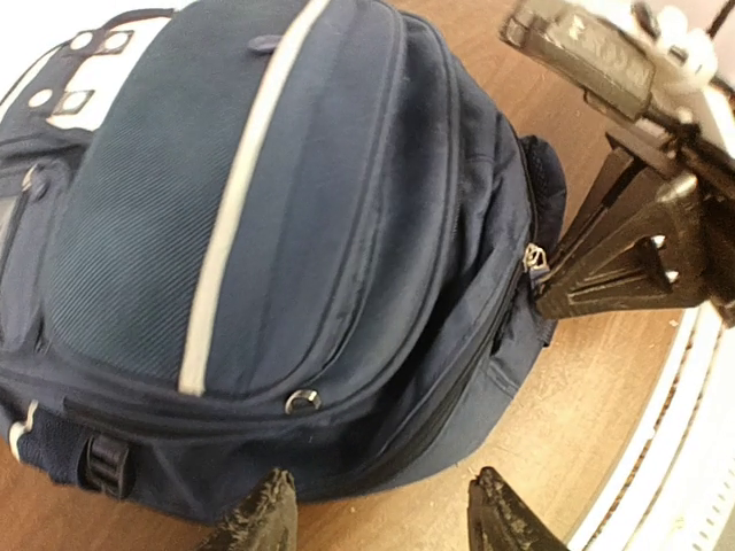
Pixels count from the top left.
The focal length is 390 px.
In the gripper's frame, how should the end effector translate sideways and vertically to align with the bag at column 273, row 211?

40 millimeters left, 55 millimeters up

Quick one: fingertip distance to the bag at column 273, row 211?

roughly 101 millimeters

